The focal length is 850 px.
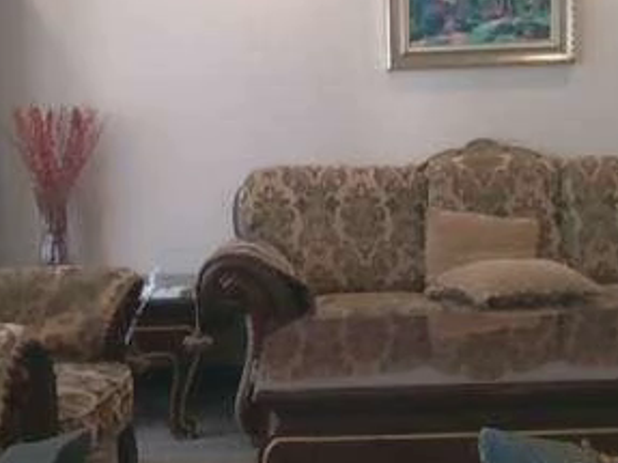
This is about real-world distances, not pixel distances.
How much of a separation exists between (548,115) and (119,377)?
2452 millimetres

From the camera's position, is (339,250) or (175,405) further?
(339,250)

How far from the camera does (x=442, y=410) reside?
1.636 metres

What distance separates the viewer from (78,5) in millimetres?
3702

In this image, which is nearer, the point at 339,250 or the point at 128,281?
the point at 128,281

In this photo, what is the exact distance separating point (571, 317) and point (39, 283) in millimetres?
1455

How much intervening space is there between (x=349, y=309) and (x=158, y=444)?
2.764ft

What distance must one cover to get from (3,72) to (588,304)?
2.614m

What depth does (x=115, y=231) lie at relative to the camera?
12.334 ft

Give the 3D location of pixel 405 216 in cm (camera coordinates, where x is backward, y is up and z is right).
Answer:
(-347.2, 5.8, 38.4)

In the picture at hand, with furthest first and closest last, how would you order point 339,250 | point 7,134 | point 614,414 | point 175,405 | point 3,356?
point 7,134, point 339,250, point 175,405, point 614,414, point 3,356

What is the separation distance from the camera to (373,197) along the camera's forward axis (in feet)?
11.425

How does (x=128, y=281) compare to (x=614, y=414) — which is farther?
(x=128, y=281)

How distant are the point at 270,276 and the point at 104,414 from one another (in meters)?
1.101

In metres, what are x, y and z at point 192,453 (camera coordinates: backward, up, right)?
(-2.822, -0.749, -0.394)

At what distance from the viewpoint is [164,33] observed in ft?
12.201

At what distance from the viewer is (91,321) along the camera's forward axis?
2205mm

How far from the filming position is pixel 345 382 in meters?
1.656

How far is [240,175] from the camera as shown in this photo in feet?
12.340

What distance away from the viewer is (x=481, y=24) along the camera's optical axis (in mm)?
3751

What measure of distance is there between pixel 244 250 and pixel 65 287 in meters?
0.722

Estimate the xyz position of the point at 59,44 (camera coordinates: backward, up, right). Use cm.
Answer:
(-370.9, 83.1, -111.0)

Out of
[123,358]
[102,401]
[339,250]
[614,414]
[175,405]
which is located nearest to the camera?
[614,414]
